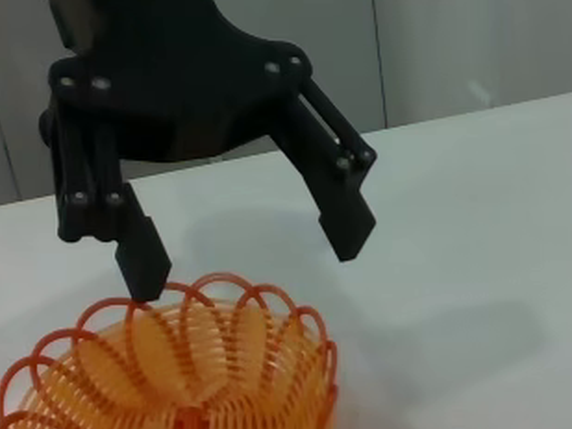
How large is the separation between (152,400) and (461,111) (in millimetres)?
1290

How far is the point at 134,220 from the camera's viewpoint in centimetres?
36.4

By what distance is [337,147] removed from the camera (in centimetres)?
38.9

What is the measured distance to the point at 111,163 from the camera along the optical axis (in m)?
0.363

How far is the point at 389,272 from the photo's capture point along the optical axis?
61.3 cm

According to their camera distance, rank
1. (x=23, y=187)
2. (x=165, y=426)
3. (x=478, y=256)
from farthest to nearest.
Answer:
(x=23, y=187) > (x=478, y=256) > (x=165, y=426)

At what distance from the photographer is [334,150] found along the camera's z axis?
0.388m

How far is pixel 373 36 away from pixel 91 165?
1557mm

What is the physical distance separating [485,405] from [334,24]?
1.411 metres

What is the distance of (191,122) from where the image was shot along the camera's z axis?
14.42 inches

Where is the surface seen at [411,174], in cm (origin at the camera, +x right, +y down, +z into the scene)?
(8.1, -2.6, 72.1)

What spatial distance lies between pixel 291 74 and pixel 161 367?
0.492 ft

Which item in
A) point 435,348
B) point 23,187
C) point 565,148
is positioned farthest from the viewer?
point 23,187

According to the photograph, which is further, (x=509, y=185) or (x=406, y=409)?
(x=509, y=185)

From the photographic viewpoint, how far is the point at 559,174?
27.49 inches

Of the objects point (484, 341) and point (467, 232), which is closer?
point (484, 341)

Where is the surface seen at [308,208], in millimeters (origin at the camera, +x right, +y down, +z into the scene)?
(14, -4, 693)

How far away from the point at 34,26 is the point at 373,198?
1.106 m

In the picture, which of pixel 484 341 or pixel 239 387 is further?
pixel 484 341

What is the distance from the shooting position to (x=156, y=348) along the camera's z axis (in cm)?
47.4

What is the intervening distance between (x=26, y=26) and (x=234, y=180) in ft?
3.391

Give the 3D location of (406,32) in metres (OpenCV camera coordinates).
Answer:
(0.194, -0.295, 1.800)

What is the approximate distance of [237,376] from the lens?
0.467m
